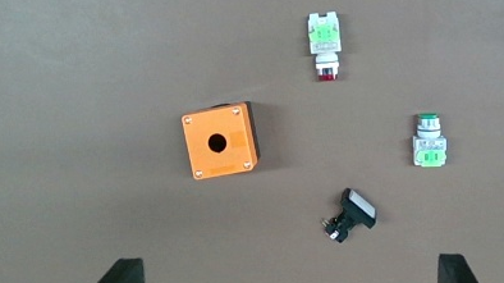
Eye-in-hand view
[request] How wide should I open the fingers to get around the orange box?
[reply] Something like 8.0 centimetres.
